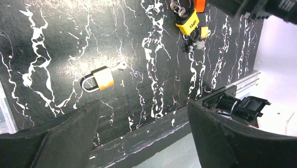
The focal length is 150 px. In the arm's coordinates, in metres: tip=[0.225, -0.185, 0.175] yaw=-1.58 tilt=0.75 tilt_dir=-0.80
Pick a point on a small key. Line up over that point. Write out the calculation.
Small key: at (121, 65)
Spot straight below the gripper: (94, 67)
Error right in the picture ≈ 0.052 m
Error up in the picture ≈ -0.004 m
Picture right, in the arm's axes = (cos(yaw), sin(yaw)) = (cos(-1.58), sin(-1.58)) = (-0.009, -1.000)
Picture up, in the arm's axes = (-sin(yaw), cos(yaw)) = (1.000, -0.009)
Move = error right * picture right + error up * picture up = 0.052 * (-0.009, -1.000) + (-0.004) * (1.000, -0.009) = (-0.004, -0.052) m
New position = tip + move = (0.225, -0.185) + (-0.004, -0.052) = (0.221, -0.237) m
Length of the move = sqrt((-0.004)^2 + (-0.052)^2) = 0.052 m
Lined up before moving (within 0.02 m)? 0.052 >= 0.02, so no
